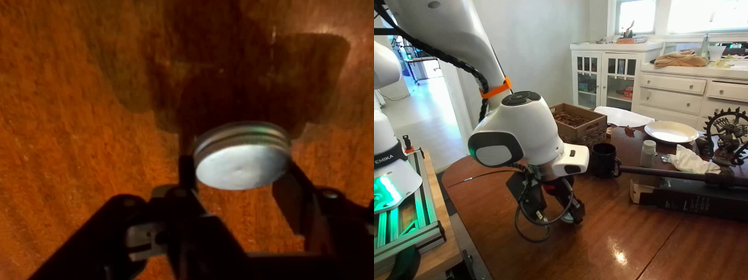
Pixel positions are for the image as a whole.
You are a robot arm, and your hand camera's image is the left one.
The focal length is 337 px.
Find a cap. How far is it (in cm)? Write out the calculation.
Location: (243, 165)
Opposite edges: (194, 160), (290, 151)
Apparent size = sqrt((290 - 194)**2 + (160 - 151)**2) = 96 px
Real size ~ 4.0 cm
Distance = focal length * real size / apparent size = 337 * 4.0 / 96 = 14.0 cm
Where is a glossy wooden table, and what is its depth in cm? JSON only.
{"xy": [13, 113], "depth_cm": 16.7}
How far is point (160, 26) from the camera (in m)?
0.138
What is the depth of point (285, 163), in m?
0.144
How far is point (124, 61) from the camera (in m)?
0.148
